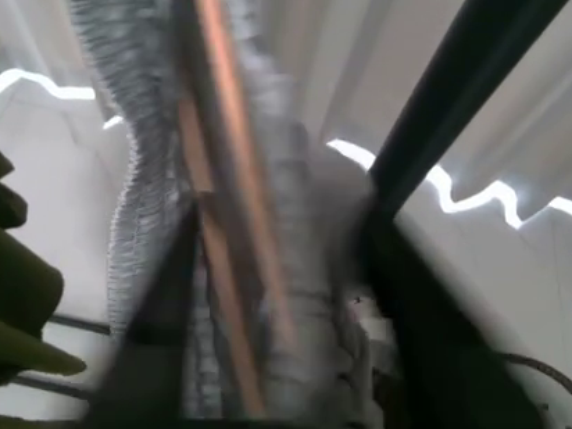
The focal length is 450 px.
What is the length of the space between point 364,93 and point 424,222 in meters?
0.44

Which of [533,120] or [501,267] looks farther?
[501,267]

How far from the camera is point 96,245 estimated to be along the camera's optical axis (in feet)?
3.60

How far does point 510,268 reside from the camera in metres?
1.30

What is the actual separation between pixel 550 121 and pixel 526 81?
0.519 feet

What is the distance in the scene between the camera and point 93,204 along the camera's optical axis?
1.15m

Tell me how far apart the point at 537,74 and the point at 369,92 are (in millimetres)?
337

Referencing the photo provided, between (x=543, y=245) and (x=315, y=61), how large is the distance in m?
0.89

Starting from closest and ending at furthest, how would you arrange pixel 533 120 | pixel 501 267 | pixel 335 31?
pixel 335 31, pixel 533 120, pixel 501 267

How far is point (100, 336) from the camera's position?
0.99 metres

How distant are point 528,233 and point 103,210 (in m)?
1.21

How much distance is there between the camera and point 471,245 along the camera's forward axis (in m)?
1.31

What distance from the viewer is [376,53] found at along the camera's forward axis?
960mm

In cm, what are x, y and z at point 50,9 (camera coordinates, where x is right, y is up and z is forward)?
(-56.4, 49.5, 102.1)

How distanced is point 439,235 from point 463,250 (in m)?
0.08

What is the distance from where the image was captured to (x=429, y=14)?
86.2cm

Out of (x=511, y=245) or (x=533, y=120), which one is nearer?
(x=533, y=120)

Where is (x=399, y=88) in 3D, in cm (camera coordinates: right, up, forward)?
(25.4, 28.8, 104.0)

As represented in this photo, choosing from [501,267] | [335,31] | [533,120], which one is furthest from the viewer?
[501,267]

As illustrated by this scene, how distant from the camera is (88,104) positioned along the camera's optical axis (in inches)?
50.58

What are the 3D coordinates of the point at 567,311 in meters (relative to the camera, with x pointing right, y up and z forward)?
(0.756, -0.262, 1.268)

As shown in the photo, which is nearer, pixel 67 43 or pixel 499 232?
pixel 67 43

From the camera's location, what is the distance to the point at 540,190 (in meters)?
1.33
